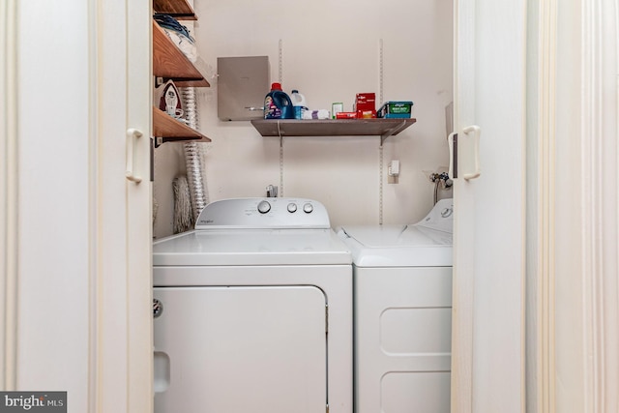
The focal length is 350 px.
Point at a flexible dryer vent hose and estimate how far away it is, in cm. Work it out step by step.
Pixel: (193, 155)
Opposite edges: (188, 87), (196, 220)
Size in pixels = √((196 - 188)² + (220 - 87)²) = 133 px
Real size ≈ 72.6 cm
Distance from the camera = focal length · real size / size in pixels = 350 · 72.6 / 133 = 191.1 cm
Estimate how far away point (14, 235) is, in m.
0.887
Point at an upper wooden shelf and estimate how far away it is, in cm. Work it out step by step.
Pixel: (331, 128)
Opposite edges: (253, 126), (416, 120)
Size in pixels = √((416 - 253)² + (126 - 120)²) = 163 px
Real size ≈ 89.3 cm
Distance from the camera = focal length · real size / size in pixels = 350 · 89.3 / 163 = 191.7 cm
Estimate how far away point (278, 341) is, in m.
1.117
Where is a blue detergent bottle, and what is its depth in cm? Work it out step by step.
Pixel: (278, 103)
Opposite edges: (272, 84), (282, 118)
Size in pixels = √((282 - 272)² + (118 - 84)²) = 35 px
Real size ≈ 18.8 cm
Distance from the camera = focal length · real size / size in pixels = 350 · 18.8 / 35 = 188.0 cm
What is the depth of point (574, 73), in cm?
82.8
